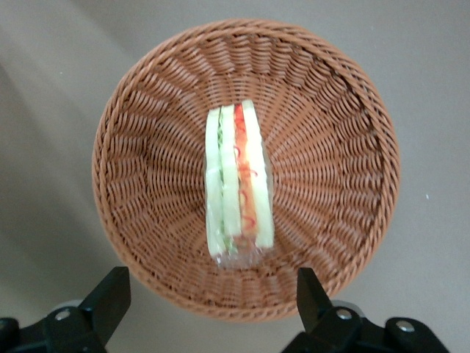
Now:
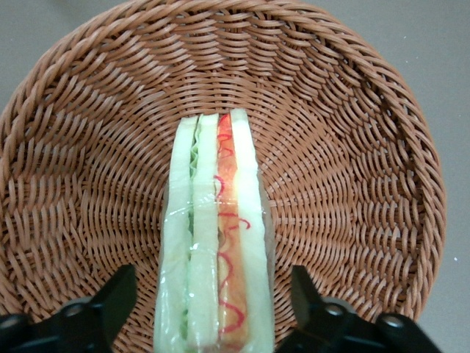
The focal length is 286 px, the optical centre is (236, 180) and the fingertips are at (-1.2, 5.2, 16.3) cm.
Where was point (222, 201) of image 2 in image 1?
[240, 161]
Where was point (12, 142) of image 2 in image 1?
[107, 137]
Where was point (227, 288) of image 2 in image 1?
[245, 208]
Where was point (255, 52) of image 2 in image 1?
[255, 58]
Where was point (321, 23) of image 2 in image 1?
[297, 35]
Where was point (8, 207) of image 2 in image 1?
[108, 179]
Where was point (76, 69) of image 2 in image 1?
[139, 86]
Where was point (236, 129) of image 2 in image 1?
[246, 114]
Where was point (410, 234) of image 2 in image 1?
[377, 176]
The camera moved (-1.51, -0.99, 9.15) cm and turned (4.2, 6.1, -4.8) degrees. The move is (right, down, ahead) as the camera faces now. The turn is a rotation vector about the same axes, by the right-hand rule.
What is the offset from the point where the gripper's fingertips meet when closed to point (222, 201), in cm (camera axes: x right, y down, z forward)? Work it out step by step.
In image 1: (240, 161)
Lens distortion: small
With the camera's turn undone = (240, 161) rotated by (-4.2, -6.1, 4.8) degrees = (210, 181)
Shift in y = 181 - 201 = -20 px
Pixels from centre = 181 - 180 = 1 px
Depth = (focal length * move down - pixels from centre * move ahead) / shift = (286 * (-0.99) - 1 * 9.15) / (-20) = (-283.14 - 9.15) / (-20) = -292.29 / (-20) = 14.6 cm
Right of the camera = (x - centre x) * depth / focal length = (222 - 236) * 14.6 / 286 = -0.7 cm
Down from the camera = (y - centre y) * depth / focal length = (201 - 180) * 14.6 / 286 = 1.1 cm
From the fingertips = (right, down, depth) - fingertips = (-0.7, 1.1, 14.6) - (-1.2, 5.2, 16.3) = (0.5, -4.1, -1.7) cm
Would the fingertips close on that exact spot? no
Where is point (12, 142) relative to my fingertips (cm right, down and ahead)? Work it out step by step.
In image 1: (107, 137)
Lens distortion: small
With the camera's turn undone = (107, 137) rotated by (-4.2, -6.1, 4.8) degrees = (73, 144)
Shift in x = 73 - 12 = 61 px
Pixels from centre = 73 - 236 = -163 px
Depth = (focal length * move right - pixels from centre * move ahead) / shift = (286 * (-1.51) - (-163) * 9.15) / 61 = (-431.86 - (-1491.45)) / 61 = 1059.59 / 61 = 17.4 cm
Right of the camera: about -13.8 cm
Down from the camera: about -2.3 cm
From the fingertips = (right, down, depth) - fingertips = (-13.8, -2.3, 17.4) - (-1.2, 5.2, 16.3) = (-12.6, -7.5, 1.1) cm
Would the fingertips close on that exact spot? no
